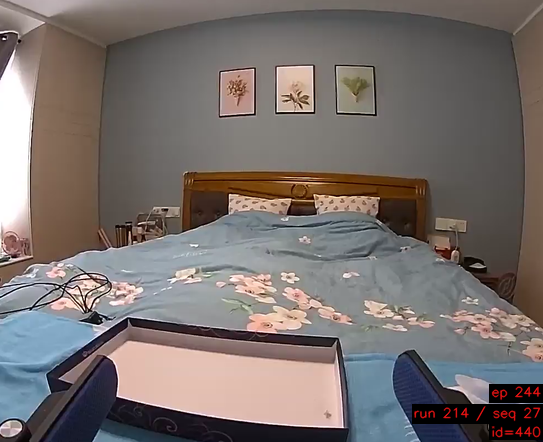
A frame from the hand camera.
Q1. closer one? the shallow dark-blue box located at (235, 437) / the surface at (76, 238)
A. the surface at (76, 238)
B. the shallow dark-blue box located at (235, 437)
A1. B. the shallow dark-blue box located at (235, 437)

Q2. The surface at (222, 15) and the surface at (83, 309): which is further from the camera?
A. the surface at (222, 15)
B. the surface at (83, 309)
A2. A. the surface at (222, 15)

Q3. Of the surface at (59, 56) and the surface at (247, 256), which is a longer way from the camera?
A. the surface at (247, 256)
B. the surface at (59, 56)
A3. B. the surface at (59, 56)

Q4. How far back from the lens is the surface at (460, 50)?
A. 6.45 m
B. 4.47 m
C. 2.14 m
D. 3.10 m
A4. C. 2.14 m

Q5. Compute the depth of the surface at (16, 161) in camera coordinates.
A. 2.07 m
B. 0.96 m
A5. A. 2.07 m

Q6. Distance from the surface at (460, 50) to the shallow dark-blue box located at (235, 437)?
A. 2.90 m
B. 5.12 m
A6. A. 2.90 m

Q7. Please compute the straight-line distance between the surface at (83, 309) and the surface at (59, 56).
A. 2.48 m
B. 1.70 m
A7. A. 2.48 m

